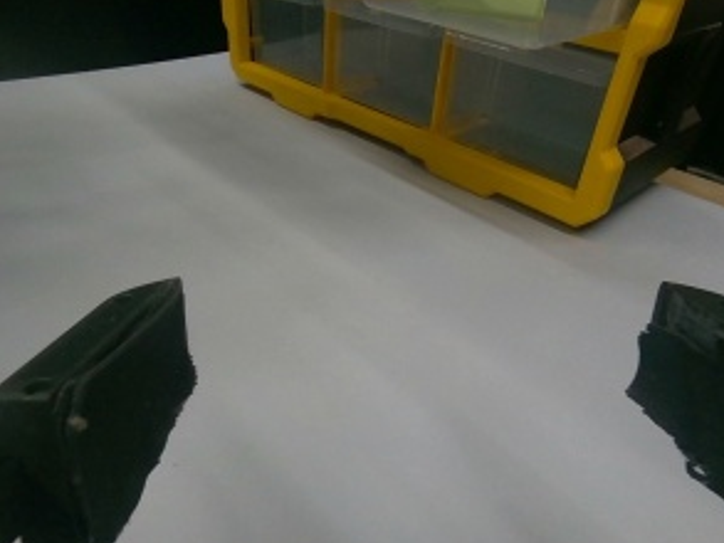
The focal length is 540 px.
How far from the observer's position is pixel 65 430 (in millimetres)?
63

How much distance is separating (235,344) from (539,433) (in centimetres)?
13.5

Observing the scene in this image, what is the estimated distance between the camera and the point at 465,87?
365 millimetres

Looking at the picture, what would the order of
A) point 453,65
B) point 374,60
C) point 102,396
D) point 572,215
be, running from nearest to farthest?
1. point 102,396
2. point 572,215
3. point 453,65
4. point 374,60

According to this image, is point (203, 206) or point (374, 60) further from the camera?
point (374, 60)

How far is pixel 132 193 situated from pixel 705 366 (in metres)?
0.346

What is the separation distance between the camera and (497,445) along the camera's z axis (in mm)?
206

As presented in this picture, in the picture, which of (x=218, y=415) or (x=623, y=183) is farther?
(x=623, y=183)

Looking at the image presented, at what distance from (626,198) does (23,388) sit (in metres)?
0.365

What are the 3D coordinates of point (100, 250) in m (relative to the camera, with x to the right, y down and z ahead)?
(-0.146, -0.012, 0.296)

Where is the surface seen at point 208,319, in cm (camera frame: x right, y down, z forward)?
(-7.3, 2.3, 25.5)

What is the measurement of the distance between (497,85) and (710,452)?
30.9 cm

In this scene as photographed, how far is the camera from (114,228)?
12.44 inches

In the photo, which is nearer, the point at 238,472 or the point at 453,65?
the point at 238,472

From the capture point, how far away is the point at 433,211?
0.355 metres

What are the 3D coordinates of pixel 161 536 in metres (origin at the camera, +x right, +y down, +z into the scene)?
(-0.064, 0.085, 0.170)

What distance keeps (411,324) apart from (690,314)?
0.617ft

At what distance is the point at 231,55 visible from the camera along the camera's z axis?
0.537 meters

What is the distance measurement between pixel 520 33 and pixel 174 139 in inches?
11.37

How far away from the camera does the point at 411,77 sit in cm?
39.6

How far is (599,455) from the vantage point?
0.672ft

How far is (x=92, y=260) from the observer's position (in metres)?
0.289

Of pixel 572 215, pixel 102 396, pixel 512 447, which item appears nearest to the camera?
pixel 102 396
